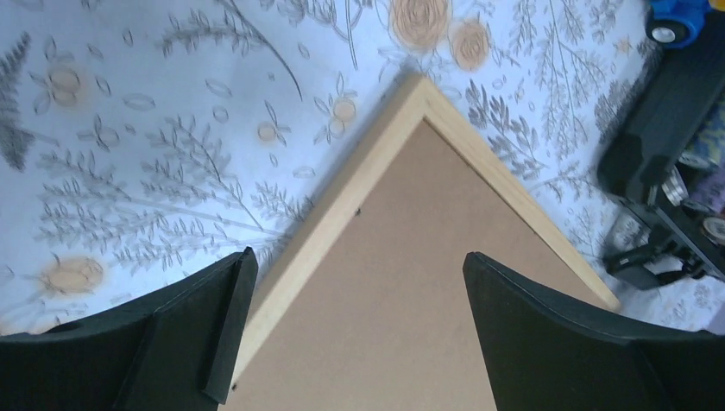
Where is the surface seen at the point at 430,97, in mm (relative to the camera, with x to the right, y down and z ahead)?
(37, -59, 201)

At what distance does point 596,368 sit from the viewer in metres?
0.066

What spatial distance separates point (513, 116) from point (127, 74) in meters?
0.224

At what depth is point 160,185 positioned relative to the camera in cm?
16.6

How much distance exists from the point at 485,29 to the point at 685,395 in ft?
0.702

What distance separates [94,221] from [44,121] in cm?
4.4

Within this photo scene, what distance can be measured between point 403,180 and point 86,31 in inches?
6.21

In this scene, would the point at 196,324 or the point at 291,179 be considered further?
the point at 291,179

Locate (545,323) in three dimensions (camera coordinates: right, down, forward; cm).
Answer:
(4.2, 2.7, 8.4)

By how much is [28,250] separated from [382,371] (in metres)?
0.221

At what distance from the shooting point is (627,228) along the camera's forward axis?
39.5cm

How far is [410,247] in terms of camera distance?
0.788 ft

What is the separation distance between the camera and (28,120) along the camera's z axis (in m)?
0.137

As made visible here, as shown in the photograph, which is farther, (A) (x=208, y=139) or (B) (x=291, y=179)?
(B) (x=291, y=179)

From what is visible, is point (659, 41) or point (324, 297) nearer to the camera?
point (324, 297)

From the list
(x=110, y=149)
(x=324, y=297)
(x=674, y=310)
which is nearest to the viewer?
(x=110, y=149)

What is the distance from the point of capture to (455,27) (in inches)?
8.21

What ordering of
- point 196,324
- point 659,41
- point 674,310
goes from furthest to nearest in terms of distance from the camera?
point 674,310 → point 659,41 → point 196,324

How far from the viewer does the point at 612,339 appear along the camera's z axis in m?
0.062

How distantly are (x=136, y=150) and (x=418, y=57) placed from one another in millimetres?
147

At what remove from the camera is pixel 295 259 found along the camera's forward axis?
0.198 metres

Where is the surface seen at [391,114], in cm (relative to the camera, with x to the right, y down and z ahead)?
(1.5, -4.9, 19.9)

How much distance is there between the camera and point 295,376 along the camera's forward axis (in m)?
0.235
